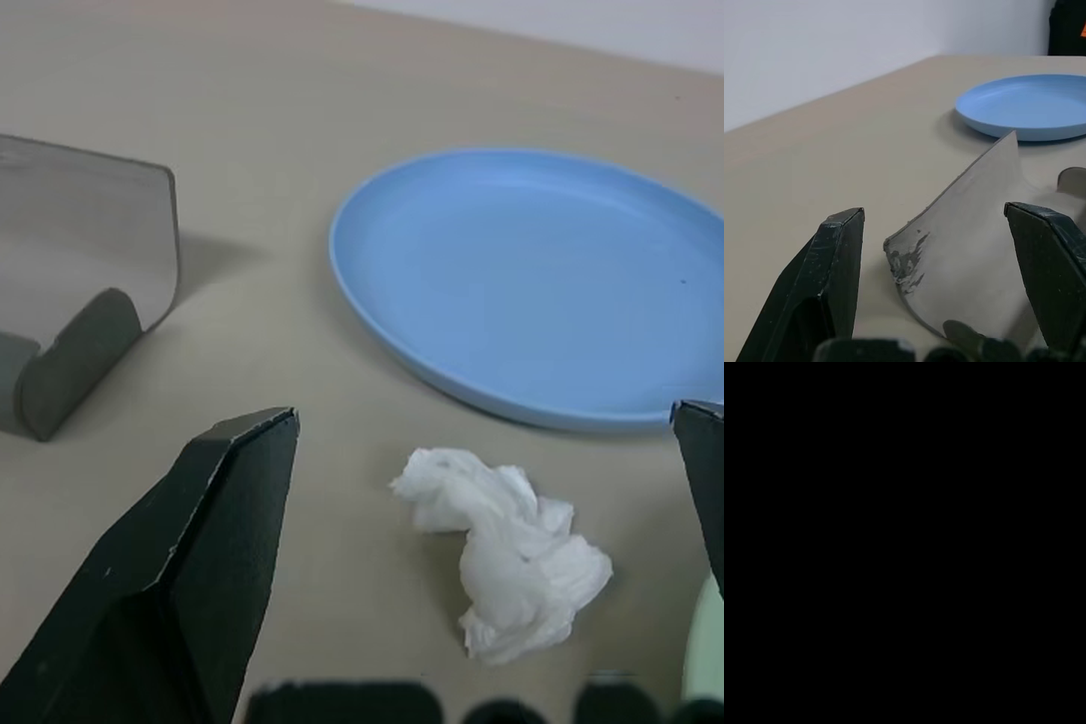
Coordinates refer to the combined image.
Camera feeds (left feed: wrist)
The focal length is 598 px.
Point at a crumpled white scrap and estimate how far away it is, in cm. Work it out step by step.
Pixel: (502, 547)
Edge pixels: (465, 451), (556, 644)
Size in pixels = sqrt((556 - 465)^2 + (644 - 451)^2) = 213 px
True size ≈ 5.1 cm
Distance = focal length * true size / size in pixels = 598 * 5.1 / 213 = 14.3 cm
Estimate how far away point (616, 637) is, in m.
0.156
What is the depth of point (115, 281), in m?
0.227
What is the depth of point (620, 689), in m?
0.050
